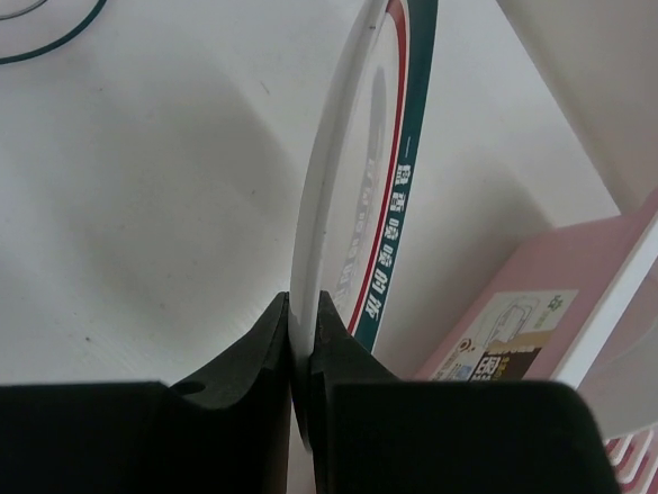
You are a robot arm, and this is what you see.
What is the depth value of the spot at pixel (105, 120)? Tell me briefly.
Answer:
I'd estimate 28.7 centimetres.
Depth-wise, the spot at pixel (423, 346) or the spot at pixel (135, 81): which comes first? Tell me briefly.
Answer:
The nearer one is the spot at pixel (135, 81).
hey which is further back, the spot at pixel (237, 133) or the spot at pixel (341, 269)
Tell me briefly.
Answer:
It's the spot at pixel (237, 133).
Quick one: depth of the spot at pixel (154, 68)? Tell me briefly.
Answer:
Somewhere near 30.3 centimetres.
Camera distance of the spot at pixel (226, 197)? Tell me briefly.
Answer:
The camera is 31.8 centimetres from the spot at pixel (226, 197).
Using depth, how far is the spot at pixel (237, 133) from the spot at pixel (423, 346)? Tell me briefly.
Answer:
I'd say 23.2 centimetres.
